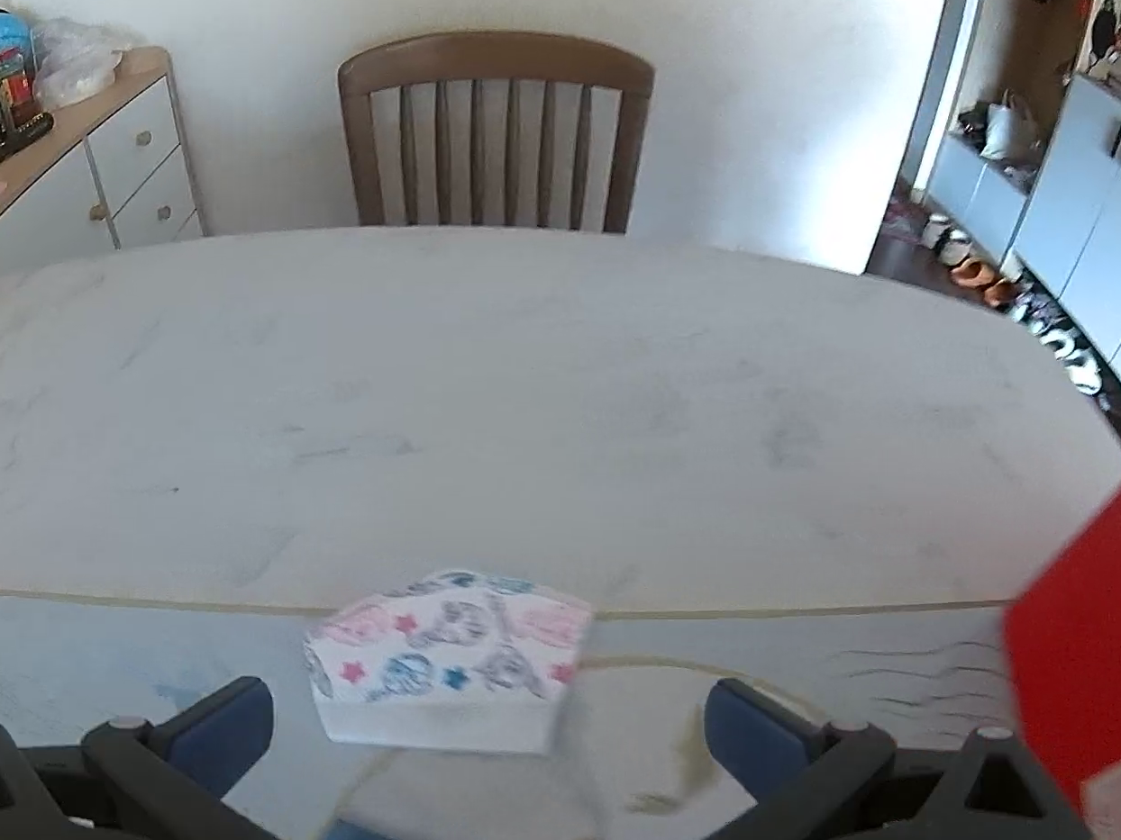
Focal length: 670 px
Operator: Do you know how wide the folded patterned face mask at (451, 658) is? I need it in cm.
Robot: About 9.4 cm
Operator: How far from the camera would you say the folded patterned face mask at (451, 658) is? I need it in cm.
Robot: About 22.0 cm
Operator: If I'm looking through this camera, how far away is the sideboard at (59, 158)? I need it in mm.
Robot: About 547 mm
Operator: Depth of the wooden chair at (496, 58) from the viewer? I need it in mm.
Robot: About 722 mm
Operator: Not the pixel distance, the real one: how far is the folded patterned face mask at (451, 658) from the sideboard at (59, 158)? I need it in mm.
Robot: About 740 mm
